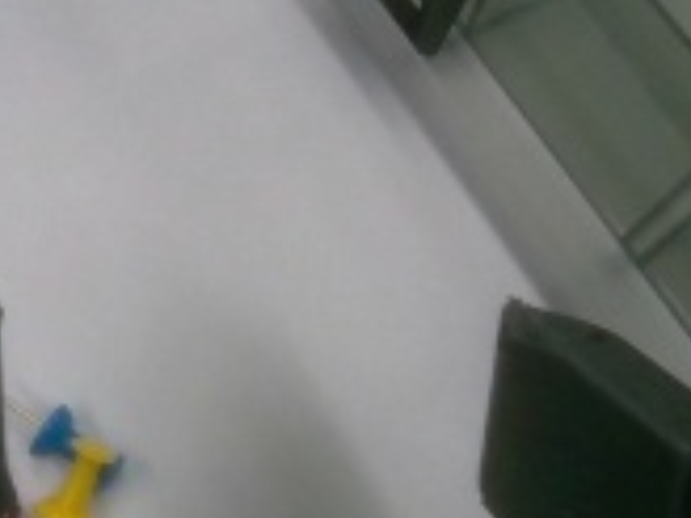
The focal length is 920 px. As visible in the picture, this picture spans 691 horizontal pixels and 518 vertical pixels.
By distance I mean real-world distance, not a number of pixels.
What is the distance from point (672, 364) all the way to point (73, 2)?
0.387ft

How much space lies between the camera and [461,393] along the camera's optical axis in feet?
0.483

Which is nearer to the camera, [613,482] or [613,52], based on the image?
[613,482]

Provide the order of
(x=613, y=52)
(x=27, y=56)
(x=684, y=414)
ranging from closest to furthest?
(x=684, y=414)
(x=613, y=52)
(x=27, y=56)

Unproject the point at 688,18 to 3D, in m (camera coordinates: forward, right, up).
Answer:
(0.176, 0.058, 0.042)

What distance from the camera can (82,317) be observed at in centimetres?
14.3

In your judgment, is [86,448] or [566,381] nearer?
[566,381]

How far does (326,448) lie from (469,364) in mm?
26

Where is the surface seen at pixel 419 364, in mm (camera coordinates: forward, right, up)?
(148, 11, -17)

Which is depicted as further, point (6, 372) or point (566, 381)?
point (6, 372)

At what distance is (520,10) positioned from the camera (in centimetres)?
14.6

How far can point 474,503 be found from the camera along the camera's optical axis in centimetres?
14.1

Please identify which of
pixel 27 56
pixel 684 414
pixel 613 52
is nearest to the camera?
pixel 684 414

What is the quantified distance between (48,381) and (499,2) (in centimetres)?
9.1

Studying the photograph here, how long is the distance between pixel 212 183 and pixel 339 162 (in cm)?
2.2

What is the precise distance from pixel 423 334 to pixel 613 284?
31 millimetres

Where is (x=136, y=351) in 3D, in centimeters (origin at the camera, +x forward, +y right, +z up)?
(14.2, -3.3, -1.5)

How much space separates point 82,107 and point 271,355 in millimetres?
55

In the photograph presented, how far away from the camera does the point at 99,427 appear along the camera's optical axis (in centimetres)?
13.8

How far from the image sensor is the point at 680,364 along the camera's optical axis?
0.501 ft

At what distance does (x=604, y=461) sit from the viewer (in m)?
0.077

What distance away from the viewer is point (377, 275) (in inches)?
6.00

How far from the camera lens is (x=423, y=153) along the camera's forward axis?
0.529ft
